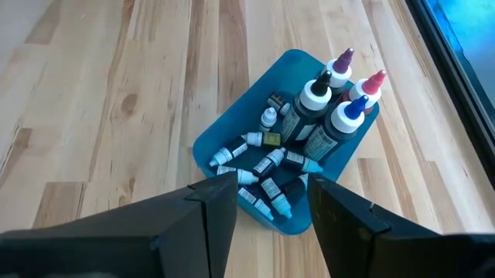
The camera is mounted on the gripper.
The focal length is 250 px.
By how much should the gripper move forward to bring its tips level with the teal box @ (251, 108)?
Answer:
19.5 centimeters.
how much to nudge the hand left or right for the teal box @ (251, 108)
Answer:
1.2 centimeters to the left.
